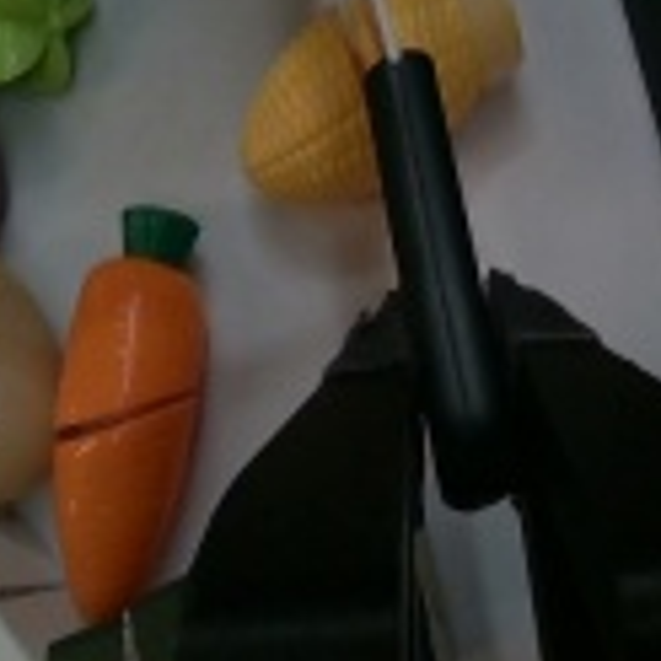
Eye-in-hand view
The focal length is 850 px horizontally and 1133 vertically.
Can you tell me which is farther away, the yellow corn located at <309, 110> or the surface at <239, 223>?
The surface at <239, 223>.

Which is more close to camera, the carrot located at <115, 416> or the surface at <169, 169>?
The carrot located at <115, 416>.

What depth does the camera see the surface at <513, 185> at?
0.227 m.

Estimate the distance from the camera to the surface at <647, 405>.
0.094 m.

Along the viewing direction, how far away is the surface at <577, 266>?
0.219 m.

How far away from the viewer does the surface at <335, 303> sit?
0.234 m.

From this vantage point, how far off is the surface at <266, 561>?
0.080 m.

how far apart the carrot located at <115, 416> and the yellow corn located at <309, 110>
0.074 m.

